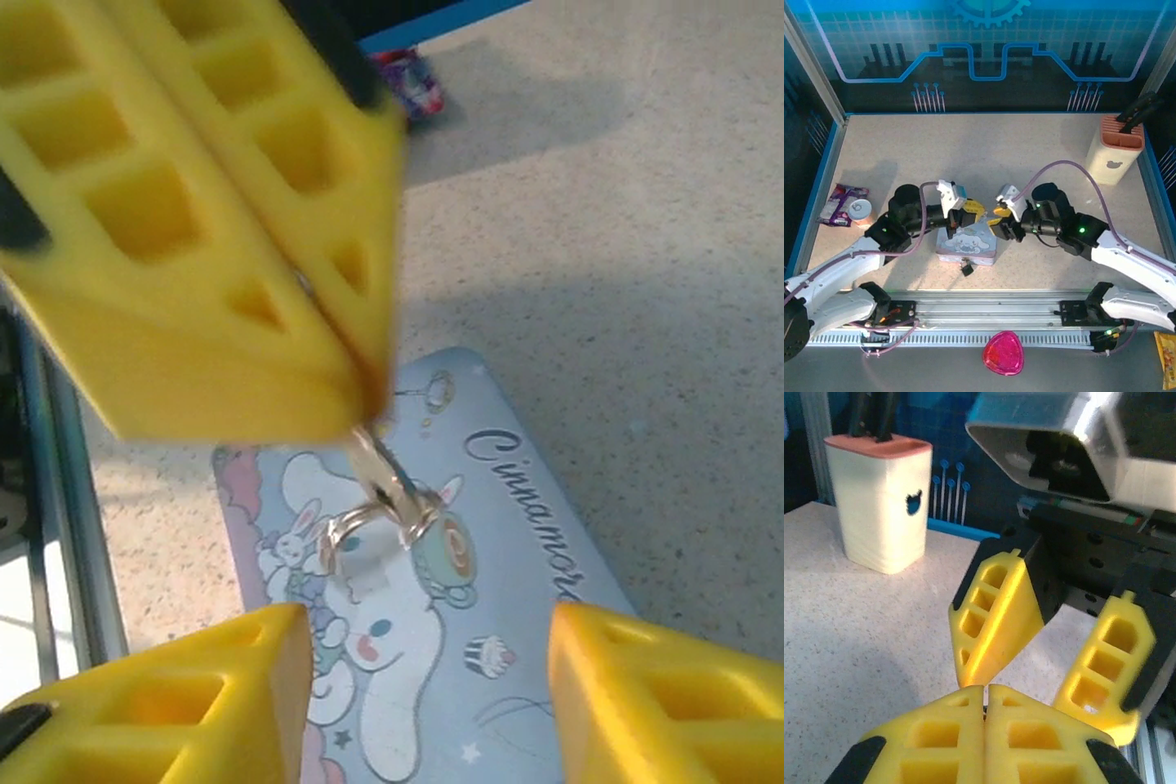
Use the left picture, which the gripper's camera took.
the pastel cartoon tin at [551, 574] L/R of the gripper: Right.
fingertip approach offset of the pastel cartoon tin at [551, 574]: 10.8 cm.
